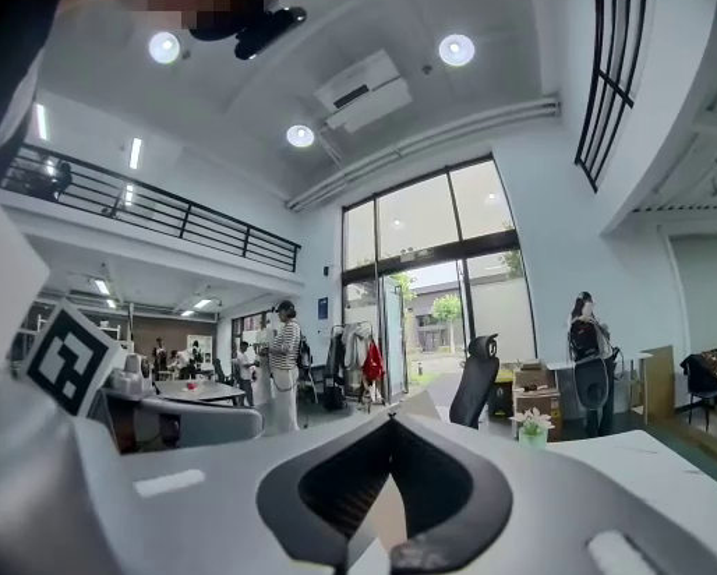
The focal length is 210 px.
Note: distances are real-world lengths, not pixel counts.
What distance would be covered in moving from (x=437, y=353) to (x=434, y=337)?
293 millimetres

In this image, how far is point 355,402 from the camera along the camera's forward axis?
333.9 cm

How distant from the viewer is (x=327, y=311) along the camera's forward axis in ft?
13.411

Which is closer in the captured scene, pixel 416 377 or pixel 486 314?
pixel 486 314

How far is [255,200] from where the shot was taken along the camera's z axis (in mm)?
4389

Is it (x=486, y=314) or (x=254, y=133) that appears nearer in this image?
(x=486, y=314)

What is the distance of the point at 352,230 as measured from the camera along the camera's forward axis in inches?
182.58

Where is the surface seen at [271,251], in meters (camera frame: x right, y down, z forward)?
(-1.875, -0.776, 4.482)

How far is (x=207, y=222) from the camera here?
3534 millimetres

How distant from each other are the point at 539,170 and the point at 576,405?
324.6 centimetres

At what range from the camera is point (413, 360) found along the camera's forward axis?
3599mm

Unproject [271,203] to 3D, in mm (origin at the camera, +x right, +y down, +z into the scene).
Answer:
(-2015, -1936, 4670)

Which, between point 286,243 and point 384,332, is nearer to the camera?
point 384,332

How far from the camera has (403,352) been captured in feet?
12.333

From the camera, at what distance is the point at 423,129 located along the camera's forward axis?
3.340 m

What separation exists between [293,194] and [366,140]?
211.1 centimetres

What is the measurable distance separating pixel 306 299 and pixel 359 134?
369.0 centimetres

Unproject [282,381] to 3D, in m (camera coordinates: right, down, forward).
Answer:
(-0.861, 1.010, 2.157)

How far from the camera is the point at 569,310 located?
1.774 m

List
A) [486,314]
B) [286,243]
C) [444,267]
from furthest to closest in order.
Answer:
[286,243] > [444,267] > [486,314]

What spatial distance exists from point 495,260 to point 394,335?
2.157m

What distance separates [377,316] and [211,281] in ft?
10.592

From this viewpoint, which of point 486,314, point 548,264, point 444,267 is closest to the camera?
point 548,264
